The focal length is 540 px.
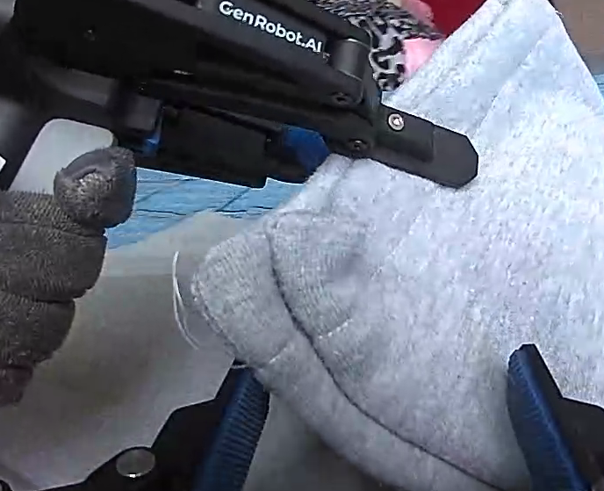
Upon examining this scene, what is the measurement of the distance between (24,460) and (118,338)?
9.9 centimetres

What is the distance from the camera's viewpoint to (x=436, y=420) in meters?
0.12

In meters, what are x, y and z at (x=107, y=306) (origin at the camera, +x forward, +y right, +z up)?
(0.344, -0.131, -0.041)

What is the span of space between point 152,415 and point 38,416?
72 millimetres

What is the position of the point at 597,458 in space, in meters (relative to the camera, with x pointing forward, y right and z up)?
(0.072, 0.046, -0.035)

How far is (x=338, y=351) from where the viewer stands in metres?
0.12

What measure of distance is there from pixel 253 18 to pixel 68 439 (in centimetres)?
21.0

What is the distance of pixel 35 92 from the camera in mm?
119

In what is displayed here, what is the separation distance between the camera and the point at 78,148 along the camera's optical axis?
5.08 inches

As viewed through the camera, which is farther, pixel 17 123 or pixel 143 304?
pixel 143 304

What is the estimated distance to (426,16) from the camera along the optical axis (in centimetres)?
235.9

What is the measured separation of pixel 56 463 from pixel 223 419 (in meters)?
0.17

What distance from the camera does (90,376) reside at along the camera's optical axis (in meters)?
0.27

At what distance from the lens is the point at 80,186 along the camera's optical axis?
121mm

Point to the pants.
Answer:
(478, 218)

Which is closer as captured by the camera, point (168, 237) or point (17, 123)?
point (17, 123)

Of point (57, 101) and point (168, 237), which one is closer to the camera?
point (57, 101)

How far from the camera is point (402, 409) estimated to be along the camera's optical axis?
4.57 inches
